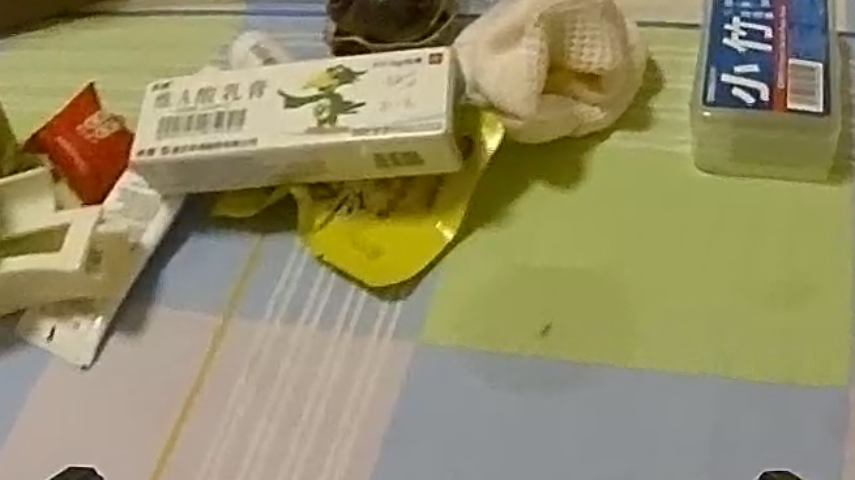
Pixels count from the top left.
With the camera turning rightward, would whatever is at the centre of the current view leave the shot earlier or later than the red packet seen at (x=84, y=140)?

Later.

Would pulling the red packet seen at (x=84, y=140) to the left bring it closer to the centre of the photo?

No.

